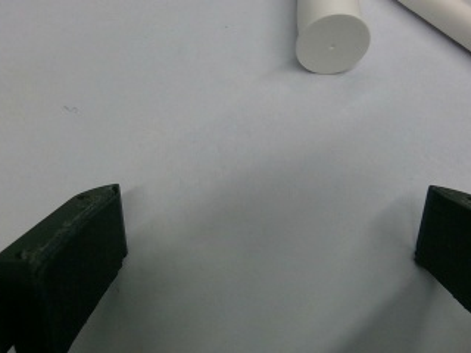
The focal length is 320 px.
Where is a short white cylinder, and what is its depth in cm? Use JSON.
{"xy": [334, 36], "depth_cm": 11.4}
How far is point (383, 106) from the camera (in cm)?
12.2
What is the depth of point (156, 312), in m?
0.09
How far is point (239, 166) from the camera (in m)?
0.11
